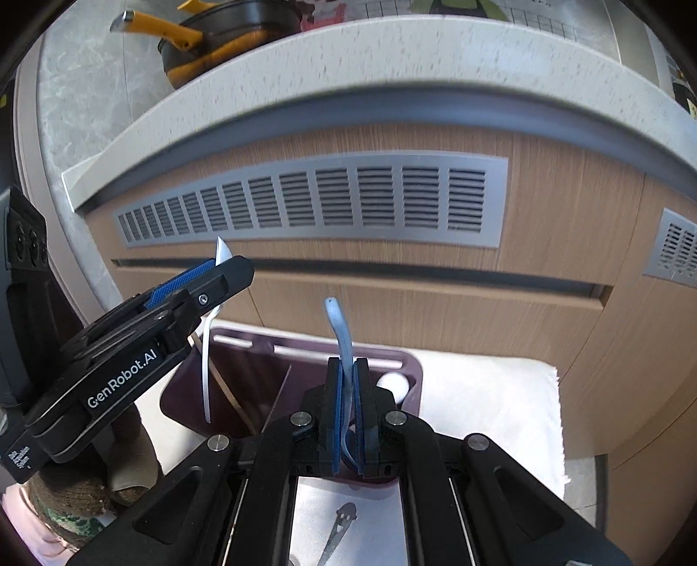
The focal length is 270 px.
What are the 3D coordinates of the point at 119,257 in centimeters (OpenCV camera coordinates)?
(-49.9, -8.4, 42.6)

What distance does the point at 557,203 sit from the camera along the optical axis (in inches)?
6.44

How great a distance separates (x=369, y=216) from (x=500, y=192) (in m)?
0.117

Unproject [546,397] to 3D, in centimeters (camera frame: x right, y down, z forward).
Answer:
(21.4, 10.9, 21.5)

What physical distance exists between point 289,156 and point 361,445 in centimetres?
23.0

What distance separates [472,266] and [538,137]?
0.133 meters

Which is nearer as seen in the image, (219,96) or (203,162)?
(219,96)

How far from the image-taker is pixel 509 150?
15.6 centimetres

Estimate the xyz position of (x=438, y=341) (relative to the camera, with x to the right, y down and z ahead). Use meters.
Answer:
(0.106, 0.054, 0.296)

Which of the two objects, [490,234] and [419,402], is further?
[490,234]

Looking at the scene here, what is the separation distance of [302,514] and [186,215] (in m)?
0.362

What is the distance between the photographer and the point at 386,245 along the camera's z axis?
24.4 centimetres

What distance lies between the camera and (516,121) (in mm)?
139

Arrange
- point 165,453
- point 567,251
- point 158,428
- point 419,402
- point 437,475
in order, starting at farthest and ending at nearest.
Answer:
point 158,428 > point 165,453 > point 567,251 > point 419,402 > point 437,475

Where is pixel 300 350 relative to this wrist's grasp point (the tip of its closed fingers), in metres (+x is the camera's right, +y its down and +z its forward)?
(-0.035, 0.004, 0.064)

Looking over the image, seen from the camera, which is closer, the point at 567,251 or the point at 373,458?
the point at 373,458

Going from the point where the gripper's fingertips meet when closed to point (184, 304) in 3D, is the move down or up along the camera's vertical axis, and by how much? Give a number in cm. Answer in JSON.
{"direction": "up", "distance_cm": 3.3}

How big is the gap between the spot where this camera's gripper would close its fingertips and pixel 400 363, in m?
0.058

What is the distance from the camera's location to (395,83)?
140 mm

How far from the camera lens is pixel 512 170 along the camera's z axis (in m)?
0.165

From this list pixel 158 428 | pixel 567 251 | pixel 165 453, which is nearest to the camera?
pixel 567 251

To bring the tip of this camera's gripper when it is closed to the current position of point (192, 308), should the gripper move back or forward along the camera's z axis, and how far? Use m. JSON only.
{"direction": "back", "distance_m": 0.028}

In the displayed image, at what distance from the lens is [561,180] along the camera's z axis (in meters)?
0.151

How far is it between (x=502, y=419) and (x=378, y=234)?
21.9cm

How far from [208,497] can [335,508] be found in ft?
0.651

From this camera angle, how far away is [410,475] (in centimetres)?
5.1

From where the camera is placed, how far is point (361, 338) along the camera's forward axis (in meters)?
0.332
